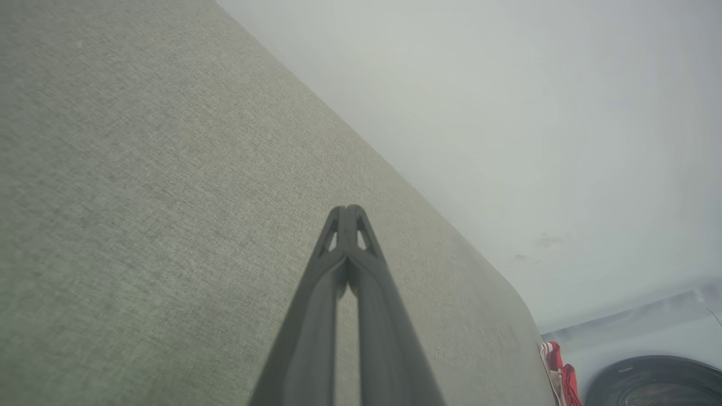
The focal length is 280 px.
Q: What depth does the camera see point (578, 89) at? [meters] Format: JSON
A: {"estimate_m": 0.56}
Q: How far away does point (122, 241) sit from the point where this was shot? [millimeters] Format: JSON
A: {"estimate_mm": 146}
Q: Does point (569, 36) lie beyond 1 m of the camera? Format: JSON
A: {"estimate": false}
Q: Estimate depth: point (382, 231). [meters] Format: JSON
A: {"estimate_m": 0.32}
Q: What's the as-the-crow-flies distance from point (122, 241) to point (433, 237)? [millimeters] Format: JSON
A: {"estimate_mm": 374}
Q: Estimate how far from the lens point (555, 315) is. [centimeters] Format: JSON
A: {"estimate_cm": 104}
